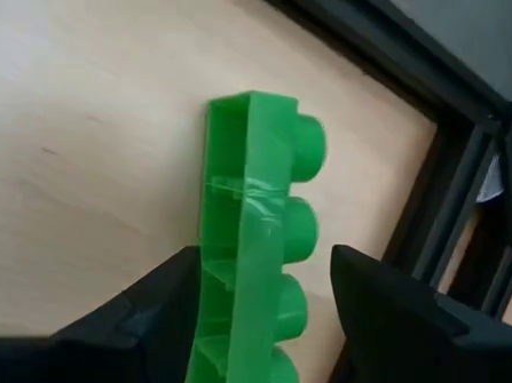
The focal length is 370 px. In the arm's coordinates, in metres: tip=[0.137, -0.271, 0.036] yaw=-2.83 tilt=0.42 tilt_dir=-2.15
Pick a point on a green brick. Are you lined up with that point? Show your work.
Green brick: at (254, 252)
Spot straight below the gripper: (259, 264)
Error right in the image ≈ -0.002 m
Error up in the image ≈ 0.004 m
Image right, in the arm's axes = (cos(yaw), sin(yaw)) = (cos(-2.83), sin(-2.83)) = (-0.952, -0.307)
Image up, in the arm's axes = (-sin(yaw), cos(yaw)) = (0.307, -0.952)
Move = error right * image right + error up * image up = -0.002 * (-0.952, -0.307) + 0.004 * (0.307, -0.952) = (0.003, -0.003) m
New position = tip + move = (0.137, -0.271) + (0.003, -0.003) = (0.140, -0.274) m
Length of the move = sqrt(0.003^2 + (-0.003)^2) = 0.004 m
Lined up (within 0.02 m)? 0.004 < 0.02, so yes
